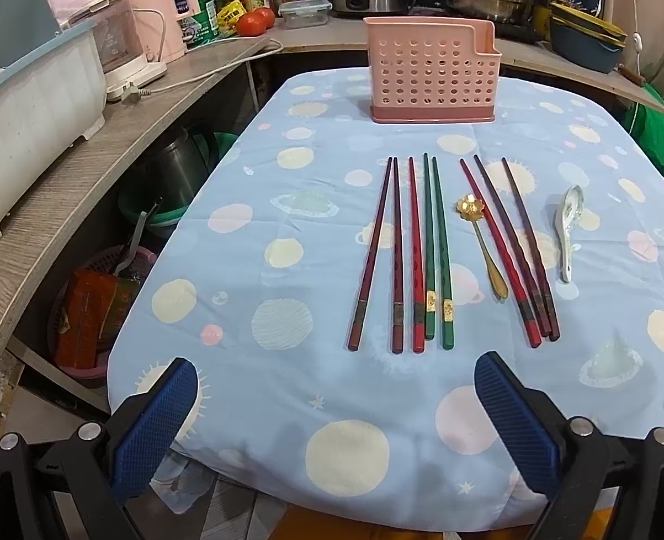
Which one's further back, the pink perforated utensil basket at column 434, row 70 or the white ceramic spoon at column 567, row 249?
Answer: The pink perforated utensil basket
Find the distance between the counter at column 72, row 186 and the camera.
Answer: Roughly 31.2cm
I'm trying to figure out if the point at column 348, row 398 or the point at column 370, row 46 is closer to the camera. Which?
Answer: The point at column 348, row 398
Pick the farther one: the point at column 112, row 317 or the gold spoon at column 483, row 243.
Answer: The point at column 112, row 317
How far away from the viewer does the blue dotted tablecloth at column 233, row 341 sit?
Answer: Roughly 25.0cm
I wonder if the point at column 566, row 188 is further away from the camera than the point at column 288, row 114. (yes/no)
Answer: No
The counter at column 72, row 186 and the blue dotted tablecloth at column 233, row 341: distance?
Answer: Roughly 28.9cm
